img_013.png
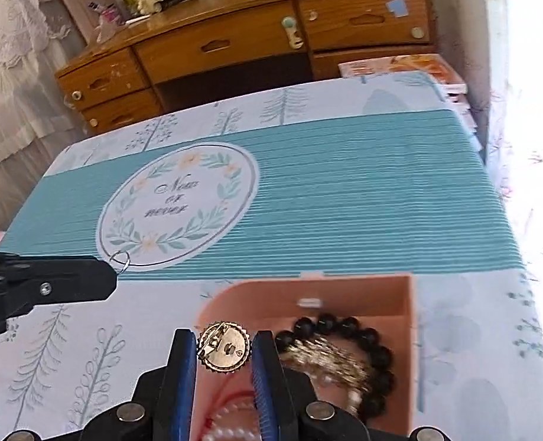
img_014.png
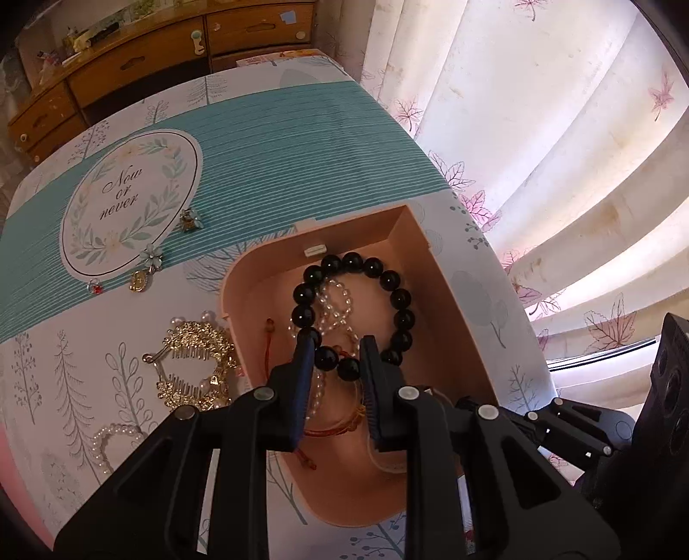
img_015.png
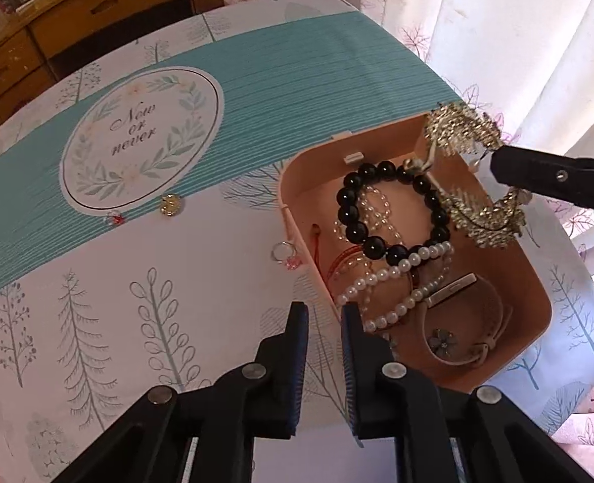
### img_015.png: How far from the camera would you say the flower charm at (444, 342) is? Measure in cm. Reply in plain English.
From the lens, the flower charm at (444, 342) is about 17.5 cm away.

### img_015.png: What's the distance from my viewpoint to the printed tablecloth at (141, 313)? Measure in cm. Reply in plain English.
The z-distance from the camera to the printed tablecloth at (141, 313) is 20.7 cm.

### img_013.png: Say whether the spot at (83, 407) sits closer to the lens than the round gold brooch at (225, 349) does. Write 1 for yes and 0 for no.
0

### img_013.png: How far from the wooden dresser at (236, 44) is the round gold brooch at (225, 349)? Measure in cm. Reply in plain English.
The real-world distance between the round gold brooch at (225, 349) and the wooden dresser at (236, 44) is approximately 96.1 cm.

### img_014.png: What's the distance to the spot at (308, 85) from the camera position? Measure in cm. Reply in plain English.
From where the picture was taken, the spot at (308, 85) is about 30.5 cm away.

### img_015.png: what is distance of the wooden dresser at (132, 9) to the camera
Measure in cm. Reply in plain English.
The wooden dresser at (132, 9) lies at roughly 60.3 cm from the camera.

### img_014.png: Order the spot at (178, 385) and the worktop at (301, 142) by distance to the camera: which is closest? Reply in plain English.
For the spot at (178, 385) versus the worktop at (301, 142), closer to the camera is the spot at (178, 385).

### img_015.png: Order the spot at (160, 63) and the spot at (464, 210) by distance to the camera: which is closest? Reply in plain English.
Of the spot at (160, 63) and the spot at (464, 210), the camera is closer to the spot at (464, 210).

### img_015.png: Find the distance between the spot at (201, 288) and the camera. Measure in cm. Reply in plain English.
The depth of the spot at (201, 288) is 21.3 cm.

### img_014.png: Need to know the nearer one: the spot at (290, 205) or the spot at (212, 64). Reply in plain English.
Of the spot at (212, 64) and the spot at (290, 205), the one nearer the lens is the spot at (290, 205).

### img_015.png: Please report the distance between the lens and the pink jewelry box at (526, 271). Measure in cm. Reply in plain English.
The camera sees the pink jewelry box at (526, 271) at a depth of 16.2 cm.

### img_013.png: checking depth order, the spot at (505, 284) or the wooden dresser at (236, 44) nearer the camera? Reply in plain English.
Of the spot at (505, 284) and the wooden dresser at (236, 44), the shallower in depth is the spot at (505, 284).

